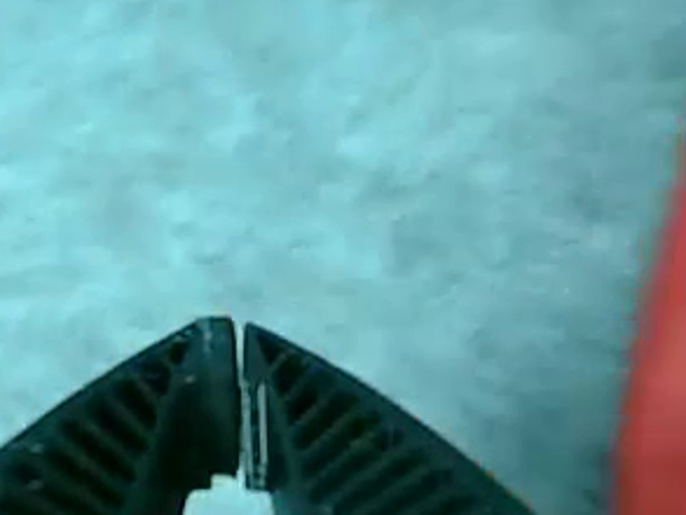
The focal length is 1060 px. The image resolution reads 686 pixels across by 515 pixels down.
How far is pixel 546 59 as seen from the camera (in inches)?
8.29

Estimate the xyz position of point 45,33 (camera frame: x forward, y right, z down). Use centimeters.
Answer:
(20.0, -5.7, -4.3)

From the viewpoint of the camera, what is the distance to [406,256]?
0.724ft

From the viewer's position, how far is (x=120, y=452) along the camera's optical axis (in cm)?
10.5

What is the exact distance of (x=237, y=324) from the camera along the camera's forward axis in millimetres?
221

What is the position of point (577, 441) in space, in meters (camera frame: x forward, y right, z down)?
(0.237, 0.050, 0.039)

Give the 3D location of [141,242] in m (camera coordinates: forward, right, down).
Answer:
(0.214, -0.041, -0.003)

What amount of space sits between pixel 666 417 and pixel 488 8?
3.73 inches

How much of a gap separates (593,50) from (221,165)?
0.077 m

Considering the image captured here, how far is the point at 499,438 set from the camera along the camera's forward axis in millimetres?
235

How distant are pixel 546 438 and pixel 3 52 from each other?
0.139 metres

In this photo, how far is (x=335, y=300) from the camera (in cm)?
22.2

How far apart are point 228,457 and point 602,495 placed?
143 mm

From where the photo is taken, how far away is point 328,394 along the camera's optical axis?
11.2 centimetres

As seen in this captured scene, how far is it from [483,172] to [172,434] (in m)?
0.121

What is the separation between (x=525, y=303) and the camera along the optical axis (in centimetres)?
22.6

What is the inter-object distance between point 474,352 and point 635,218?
4.3 cm

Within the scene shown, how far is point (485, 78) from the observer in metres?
0.211
